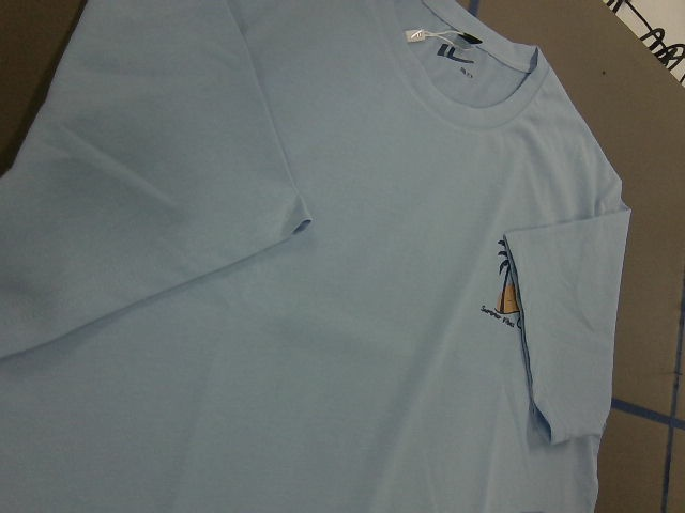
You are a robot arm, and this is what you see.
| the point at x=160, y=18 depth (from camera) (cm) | 26.5 |
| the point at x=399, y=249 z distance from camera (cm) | 34.5 |
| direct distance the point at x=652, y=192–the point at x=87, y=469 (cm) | 58.4 |
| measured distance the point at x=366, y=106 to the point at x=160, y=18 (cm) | 13.7 |
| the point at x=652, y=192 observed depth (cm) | 54.7 |
